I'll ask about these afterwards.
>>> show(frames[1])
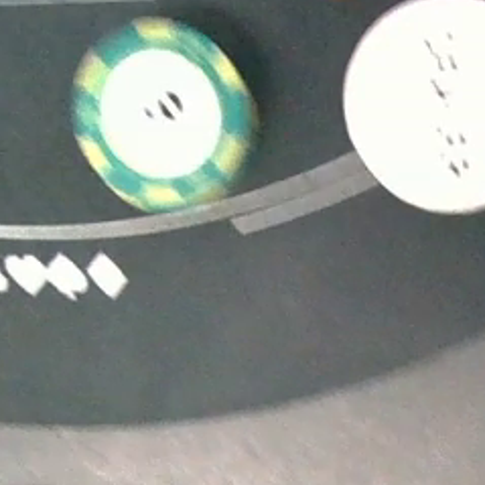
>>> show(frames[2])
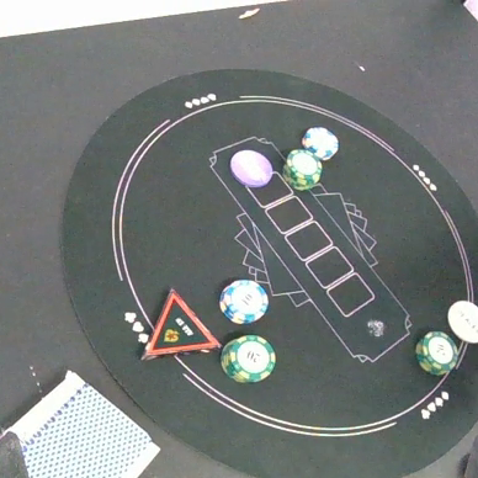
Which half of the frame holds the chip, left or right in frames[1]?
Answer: Left
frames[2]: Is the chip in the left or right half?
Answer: Right
